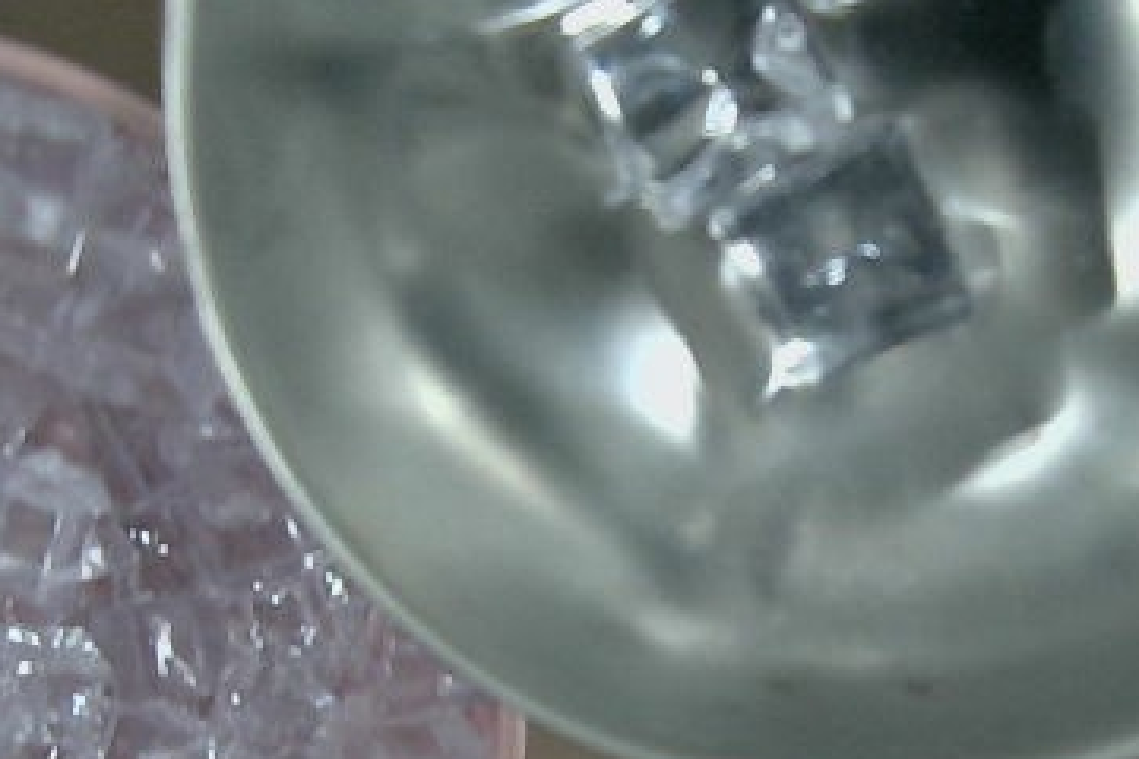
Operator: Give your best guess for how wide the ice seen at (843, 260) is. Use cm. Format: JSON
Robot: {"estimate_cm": 1.9}
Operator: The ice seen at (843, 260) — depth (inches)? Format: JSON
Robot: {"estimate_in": 5.3}
